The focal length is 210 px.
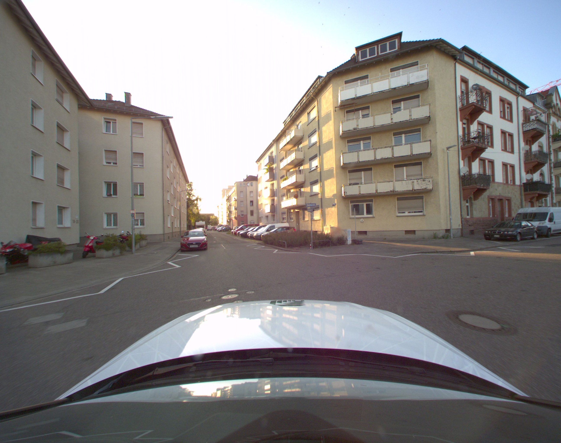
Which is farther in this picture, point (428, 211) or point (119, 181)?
point (119, 181)

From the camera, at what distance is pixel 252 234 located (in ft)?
85.0

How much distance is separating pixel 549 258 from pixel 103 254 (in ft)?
64.8

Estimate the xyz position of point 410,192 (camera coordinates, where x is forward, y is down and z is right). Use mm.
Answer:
(17632, -2303, 10592)

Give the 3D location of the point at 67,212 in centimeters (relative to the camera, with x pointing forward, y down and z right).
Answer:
(1507, -54, -1560)

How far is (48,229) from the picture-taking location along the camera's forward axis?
12.7 meters

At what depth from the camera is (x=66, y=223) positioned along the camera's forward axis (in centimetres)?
1508

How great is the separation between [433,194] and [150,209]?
26.6 m

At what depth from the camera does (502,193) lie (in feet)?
70.6

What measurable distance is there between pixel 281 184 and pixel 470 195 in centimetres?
2067

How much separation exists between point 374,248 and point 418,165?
10.0 meters

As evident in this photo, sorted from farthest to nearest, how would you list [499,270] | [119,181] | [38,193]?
[119,181], [38,193], [499,270]

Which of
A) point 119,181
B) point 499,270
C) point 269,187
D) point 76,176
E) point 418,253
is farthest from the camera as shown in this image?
point 269,187

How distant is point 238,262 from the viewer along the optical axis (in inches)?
351

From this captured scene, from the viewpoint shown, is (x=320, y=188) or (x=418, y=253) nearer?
(x=418, y=253)

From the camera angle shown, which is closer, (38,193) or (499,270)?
(499,270)

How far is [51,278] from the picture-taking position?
7.16 m

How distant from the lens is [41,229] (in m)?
12.1

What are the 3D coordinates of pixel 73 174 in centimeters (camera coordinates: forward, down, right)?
(1570, -339, -1580)

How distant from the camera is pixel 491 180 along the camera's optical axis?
725 inches

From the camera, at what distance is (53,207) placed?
43.1 ft

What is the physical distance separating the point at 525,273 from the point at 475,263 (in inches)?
57.6

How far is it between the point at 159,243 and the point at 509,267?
23.9m
